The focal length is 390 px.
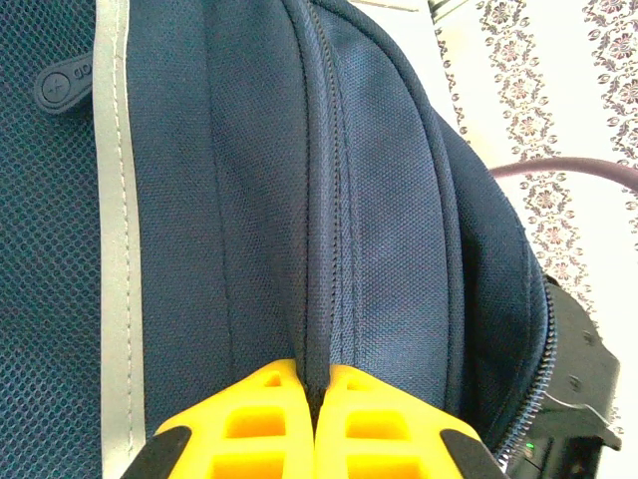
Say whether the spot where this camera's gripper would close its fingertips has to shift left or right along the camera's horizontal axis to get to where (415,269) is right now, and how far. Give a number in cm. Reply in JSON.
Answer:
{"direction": "right", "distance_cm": 2.8}

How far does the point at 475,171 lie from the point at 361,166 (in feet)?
0.134

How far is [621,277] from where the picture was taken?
1.861ft

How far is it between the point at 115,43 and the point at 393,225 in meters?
0.105

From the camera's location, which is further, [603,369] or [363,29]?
[603,369]

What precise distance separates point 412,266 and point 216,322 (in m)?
0.057

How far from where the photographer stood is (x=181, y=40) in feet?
0.405

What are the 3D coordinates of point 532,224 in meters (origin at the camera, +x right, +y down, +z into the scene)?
(0.365, -0.031, 0.645)

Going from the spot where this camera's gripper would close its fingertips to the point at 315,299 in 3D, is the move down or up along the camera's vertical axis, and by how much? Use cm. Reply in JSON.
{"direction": "up", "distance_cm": 2.2}

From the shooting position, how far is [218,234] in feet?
0.370

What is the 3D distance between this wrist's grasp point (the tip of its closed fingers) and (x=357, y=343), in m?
0.015

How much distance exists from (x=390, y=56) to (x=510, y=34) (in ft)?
2.029

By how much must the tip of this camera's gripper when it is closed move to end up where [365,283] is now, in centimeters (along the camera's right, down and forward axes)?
(1.3, -2.4, 0.9)

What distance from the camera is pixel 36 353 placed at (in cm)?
11.8

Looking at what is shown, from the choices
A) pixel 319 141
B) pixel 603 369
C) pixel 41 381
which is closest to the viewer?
pixel 319 141

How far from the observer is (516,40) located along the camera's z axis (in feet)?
1.955

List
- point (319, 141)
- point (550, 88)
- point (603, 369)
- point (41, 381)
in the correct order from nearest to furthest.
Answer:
point (319, 141), point (41, 381), point (603, 369), point (550, 88)

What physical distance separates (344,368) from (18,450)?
0.100 meters

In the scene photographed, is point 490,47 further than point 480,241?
Yes

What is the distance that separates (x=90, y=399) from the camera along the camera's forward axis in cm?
11.6

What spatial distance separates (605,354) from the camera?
0.184m

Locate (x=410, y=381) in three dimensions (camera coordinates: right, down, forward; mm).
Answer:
(27, 38, 108)

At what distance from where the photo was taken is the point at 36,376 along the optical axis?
0.116 meters

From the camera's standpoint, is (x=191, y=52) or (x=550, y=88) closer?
(x=191, y=52)

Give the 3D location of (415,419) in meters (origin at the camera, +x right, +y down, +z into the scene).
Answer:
(0.017, 0.030, 0.066)

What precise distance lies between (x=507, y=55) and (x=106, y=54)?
0.656 metres

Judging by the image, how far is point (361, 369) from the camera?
0.100 m
